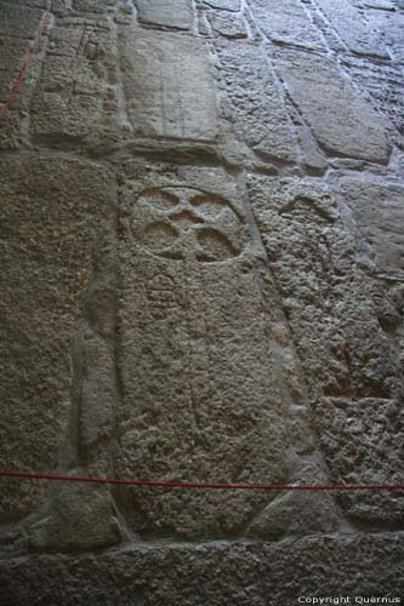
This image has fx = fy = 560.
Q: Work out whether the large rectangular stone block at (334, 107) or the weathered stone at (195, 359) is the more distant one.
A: large rectangular stone block
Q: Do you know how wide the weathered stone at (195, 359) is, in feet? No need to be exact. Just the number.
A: 2
